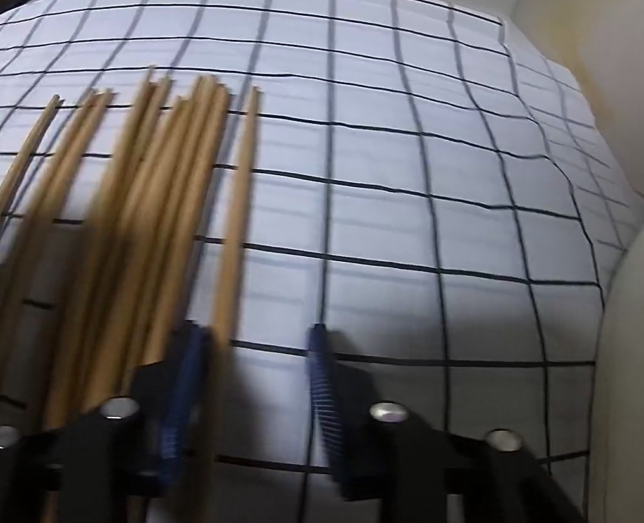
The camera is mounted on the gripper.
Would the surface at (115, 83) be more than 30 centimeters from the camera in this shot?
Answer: no
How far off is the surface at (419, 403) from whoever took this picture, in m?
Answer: 0.125 meters
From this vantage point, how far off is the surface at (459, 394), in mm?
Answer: 128 millimeters
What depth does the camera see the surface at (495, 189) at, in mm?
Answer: 181 millimeters
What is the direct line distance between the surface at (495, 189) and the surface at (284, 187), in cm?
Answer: 10.6 centimeters
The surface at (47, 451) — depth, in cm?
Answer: 5.9 centimeters
